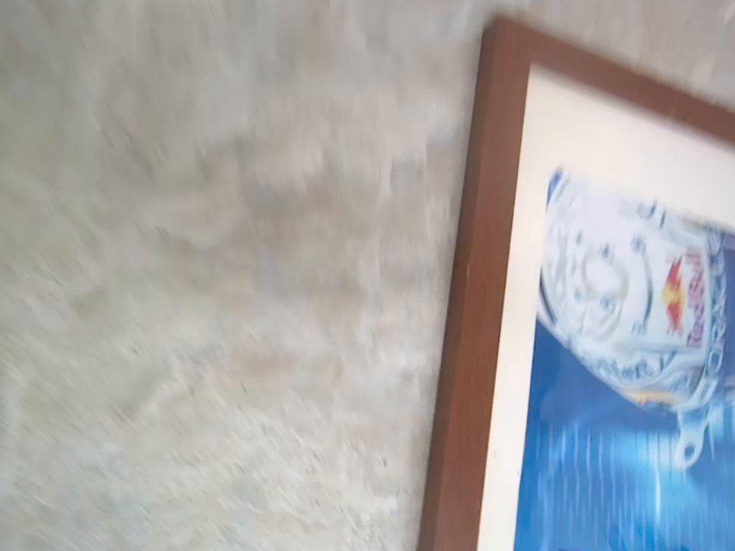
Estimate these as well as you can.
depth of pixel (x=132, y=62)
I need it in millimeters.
about 204 mm
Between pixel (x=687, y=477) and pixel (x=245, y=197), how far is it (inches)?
about 10 in
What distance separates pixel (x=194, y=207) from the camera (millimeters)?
about 205 mm
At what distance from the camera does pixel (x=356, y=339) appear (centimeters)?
about 22 cm
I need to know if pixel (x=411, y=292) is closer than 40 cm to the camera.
yep
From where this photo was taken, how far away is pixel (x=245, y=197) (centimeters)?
about 21 cm
